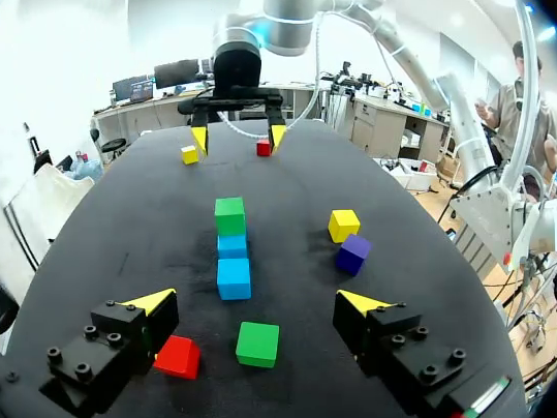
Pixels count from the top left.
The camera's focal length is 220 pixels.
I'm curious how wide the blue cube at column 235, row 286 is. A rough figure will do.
3 cm.
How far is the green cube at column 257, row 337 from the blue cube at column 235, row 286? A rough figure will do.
6 cm.
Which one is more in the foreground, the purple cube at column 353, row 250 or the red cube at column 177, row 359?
The red cube.
